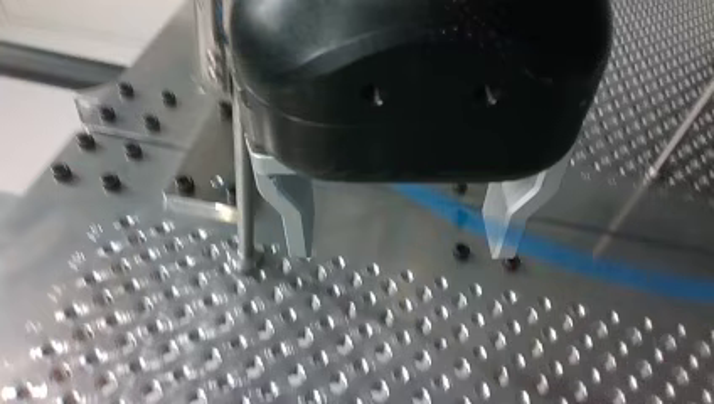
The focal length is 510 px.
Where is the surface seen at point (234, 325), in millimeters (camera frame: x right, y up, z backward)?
(-63, -53, -254)

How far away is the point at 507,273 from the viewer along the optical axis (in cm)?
30.4

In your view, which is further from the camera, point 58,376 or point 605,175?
point 605,175

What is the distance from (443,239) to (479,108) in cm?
23.9

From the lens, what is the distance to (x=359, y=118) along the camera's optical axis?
0.267 feet

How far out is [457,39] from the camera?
0.071 m

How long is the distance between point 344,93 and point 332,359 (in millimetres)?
192

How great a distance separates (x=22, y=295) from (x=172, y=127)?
0.145 meters

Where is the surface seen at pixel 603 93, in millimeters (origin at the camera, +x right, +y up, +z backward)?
(222, 115, -474)

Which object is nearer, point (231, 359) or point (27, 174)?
point (231, 359)

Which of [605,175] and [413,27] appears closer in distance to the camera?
[413,27]

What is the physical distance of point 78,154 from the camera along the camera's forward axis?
31.9 centimetres

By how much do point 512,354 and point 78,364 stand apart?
0.208 metres

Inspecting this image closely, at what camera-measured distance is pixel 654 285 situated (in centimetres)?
31.7

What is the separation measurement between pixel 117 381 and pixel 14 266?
0.090 meters

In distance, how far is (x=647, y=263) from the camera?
1.083 feet

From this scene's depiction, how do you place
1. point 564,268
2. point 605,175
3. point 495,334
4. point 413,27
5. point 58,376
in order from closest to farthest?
point 413,27, point 58,376, point 495,334, point 564,268, point 605,175

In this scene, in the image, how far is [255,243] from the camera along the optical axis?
0.292 m

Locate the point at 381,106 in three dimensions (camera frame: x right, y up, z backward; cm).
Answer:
(0.3, 1.7, -7.9)

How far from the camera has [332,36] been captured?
0.072m

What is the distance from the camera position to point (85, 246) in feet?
0.898

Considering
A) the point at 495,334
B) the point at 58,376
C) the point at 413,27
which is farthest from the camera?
the point at 495,334

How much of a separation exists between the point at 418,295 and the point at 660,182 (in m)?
0.237
